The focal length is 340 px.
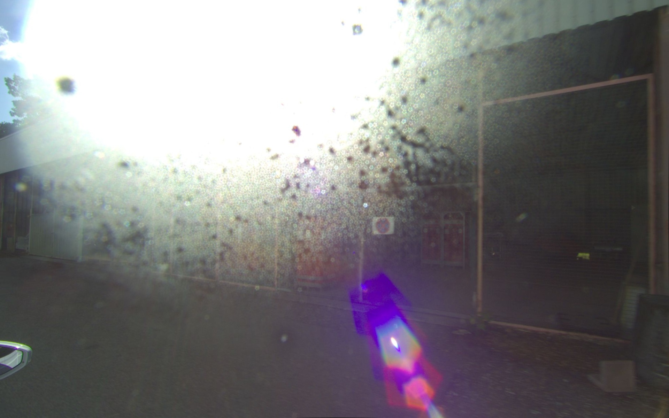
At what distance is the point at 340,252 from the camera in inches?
312

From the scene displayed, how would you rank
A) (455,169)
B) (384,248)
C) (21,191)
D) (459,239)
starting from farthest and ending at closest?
(21,191) → (455,169) → (459,239) → (384,248)

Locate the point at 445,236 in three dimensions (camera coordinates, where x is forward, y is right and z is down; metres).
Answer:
(11.76, 3.79, 0.70)

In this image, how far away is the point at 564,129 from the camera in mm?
11546

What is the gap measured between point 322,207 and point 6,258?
1480 centimetres

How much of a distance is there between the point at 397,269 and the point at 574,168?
11015 mm

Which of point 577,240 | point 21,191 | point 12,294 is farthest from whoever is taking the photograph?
point 21,191

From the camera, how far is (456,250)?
456 inches

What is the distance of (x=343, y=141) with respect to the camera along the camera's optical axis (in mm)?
14565

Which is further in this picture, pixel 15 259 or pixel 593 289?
pixel 15 259

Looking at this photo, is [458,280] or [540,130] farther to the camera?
[540,130]

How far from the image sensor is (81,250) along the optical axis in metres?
12.9

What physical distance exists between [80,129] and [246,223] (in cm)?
899

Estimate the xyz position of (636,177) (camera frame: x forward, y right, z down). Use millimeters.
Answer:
(14886, 13104, -1592)

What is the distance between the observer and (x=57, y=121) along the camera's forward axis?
13.8m

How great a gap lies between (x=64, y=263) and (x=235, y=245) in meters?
8.02

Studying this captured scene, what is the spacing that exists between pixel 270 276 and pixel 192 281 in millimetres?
2036

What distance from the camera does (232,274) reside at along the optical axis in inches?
330

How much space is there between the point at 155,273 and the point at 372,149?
10051 mm

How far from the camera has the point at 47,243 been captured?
14.7m

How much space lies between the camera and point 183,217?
366 inches

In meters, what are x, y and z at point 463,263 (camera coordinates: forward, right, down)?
(11.42, 4.31, 1.56)

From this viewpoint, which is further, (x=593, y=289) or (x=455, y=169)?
(x=455, y=169)
